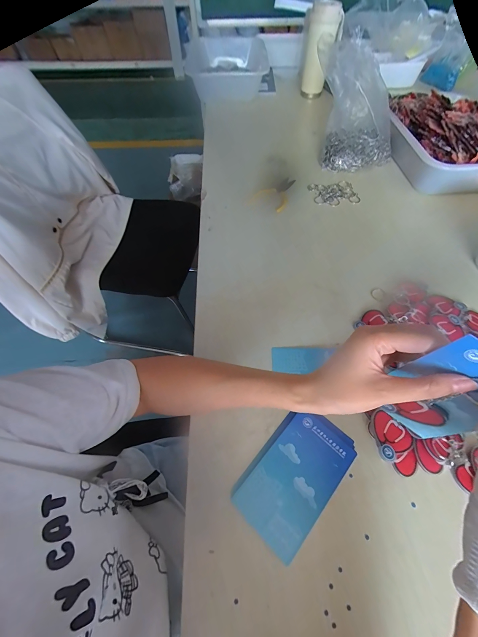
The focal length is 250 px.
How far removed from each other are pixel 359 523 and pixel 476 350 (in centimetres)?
22.8

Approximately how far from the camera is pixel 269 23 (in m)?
1.00

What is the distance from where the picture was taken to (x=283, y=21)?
1.03 metres

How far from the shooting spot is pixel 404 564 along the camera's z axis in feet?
0.83

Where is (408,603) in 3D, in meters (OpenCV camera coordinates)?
(0.159, 0.268, 0.237)

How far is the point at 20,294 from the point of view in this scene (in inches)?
30.51

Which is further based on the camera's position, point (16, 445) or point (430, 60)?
point (430, 60)

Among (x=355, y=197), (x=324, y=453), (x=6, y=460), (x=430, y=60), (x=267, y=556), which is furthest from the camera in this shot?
(x=430, y=60)

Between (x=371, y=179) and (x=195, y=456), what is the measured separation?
2.187ft

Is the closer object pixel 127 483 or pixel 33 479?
pixel 33 479

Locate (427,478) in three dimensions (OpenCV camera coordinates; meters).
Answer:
(0.215, 0.183, 0.288)

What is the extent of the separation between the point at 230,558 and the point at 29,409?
241mm

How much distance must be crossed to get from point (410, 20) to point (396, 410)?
1.15 m

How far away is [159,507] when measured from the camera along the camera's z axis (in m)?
0.35

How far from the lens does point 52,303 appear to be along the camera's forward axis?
30.59 inches

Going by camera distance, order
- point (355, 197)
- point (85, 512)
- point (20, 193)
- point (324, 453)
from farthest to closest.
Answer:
point (20, 193) → point (355, 197) → point (324, 453) → point (85, 512)

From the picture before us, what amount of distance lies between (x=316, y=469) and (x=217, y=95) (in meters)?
0.95

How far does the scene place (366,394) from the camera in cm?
20.0

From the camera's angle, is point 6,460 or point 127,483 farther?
point 127,483

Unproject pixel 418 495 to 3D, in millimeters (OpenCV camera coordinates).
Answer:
(202, 198, 283)

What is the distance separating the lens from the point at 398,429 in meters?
0.31

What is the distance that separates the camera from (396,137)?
58.3 centimetres

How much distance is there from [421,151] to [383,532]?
664mm
